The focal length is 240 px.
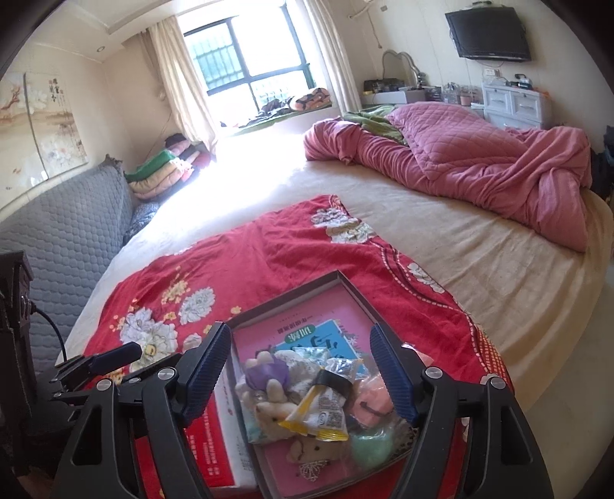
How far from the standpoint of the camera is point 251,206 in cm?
86.4

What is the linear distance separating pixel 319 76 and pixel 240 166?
7.145 feet

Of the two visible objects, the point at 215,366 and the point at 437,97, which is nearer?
the point at 215,366

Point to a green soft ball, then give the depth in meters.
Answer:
[370,445], 0.168 meters

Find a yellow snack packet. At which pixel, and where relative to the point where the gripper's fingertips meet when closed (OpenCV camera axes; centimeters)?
(321, 413), offset (1.6, 10.6, 6.3)

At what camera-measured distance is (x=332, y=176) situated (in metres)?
0.887

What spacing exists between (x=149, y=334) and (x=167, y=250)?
1.410ft

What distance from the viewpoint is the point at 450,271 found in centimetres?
36.1

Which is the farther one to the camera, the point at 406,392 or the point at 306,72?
the point at 306,72

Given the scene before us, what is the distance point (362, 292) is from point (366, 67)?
3438 millimetres

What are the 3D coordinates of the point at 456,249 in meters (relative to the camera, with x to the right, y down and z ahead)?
(0.301, -0.026, 0.395)

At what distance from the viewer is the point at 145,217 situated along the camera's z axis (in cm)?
131.8

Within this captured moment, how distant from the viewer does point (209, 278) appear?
57.2 cm

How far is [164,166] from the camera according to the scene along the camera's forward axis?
1594mm

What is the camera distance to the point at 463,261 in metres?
0.368

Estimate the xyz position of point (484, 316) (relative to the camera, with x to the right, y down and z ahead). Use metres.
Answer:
(0.275, 0.081, 0.275)

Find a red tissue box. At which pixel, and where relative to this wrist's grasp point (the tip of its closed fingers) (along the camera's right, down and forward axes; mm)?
[215,441], offset (-100, 168, 71)

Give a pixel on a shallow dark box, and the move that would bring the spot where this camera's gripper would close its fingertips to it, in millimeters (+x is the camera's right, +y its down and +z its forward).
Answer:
(338, 275), offset (62, -14, 286)

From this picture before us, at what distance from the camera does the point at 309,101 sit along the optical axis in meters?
2.508

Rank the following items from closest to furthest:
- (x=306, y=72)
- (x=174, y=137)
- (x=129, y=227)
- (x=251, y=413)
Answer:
(x=251, y=413) → (x=129, y=227) → (x=174, y=137) → (x=306, y=72)

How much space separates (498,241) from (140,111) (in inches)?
129.66
